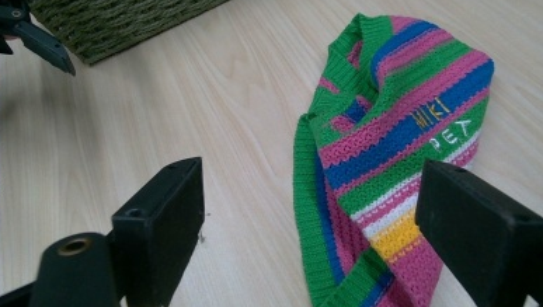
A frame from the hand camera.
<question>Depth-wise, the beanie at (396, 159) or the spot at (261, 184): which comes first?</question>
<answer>beanie at (396, 159)</answer>
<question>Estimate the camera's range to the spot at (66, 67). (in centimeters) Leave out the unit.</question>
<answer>22.8</answer>
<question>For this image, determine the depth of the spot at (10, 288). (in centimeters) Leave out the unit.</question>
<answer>23.8</answer>
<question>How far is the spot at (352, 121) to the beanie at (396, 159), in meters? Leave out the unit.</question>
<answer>0.037</answer>
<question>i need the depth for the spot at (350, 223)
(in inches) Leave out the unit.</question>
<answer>8.0</answer>
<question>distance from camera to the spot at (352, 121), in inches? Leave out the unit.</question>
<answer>7.7</answer>
